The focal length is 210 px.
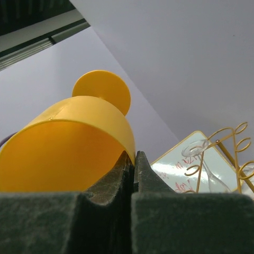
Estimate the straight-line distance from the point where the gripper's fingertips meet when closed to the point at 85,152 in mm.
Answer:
57

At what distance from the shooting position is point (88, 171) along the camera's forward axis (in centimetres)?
18.1

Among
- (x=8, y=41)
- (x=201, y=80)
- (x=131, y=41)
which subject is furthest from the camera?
(x=8, y=41)

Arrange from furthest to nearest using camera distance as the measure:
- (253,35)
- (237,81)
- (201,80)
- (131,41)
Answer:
(131,41)
(201,80)
(237,81)
(253,35)

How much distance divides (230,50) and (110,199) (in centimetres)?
67.2

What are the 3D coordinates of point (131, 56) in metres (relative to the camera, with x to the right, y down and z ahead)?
(0.022, -0.325, 0.957)

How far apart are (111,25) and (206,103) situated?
0.53 metres

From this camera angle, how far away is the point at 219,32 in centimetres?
59.2

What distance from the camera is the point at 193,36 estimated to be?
0.66 metres

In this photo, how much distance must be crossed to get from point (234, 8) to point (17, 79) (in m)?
0.82

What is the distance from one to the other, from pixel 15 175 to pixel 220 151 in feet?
2.82

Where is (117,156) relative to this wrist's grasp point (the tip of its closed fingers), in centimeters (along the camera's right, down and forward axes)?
(-1.4, 0.5, 3.2)

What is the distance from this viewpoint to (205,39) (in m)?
0.64

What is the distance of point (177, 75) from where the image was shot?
826 millimetres

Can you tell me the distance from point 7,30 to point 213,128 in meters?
2.89

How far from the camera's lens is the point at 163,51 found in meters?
0.80

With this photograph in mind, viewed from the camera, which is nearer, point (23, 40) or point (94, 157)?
point (94, 157)

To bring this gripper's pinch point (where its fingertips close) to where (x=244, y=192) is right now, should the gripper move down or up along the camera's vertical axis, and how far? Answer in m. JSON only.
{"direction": "down", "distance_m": 0.221}

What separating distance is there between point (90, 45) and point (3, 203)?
1088 mm

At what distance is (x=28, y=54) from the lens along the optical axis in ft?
9.13

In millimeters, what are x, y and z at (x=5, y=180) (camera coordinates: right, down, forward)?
(-76, 34, 135)

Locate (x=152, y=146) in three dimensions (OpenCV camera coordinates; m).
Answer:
(0.128, 0.100, 1.041)

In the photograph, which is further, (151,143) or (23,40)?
(23,40)

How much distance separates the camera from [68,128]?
0.18m

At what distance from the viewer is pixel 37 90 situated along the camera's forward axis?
0.90 metres

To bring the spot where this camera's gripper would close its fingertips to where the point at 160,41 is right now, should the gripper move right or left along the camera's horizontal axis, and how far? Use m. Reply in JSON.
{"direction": "right", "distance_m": 0.121}

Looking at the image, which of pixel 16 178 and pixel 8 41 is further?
pixel 8 41
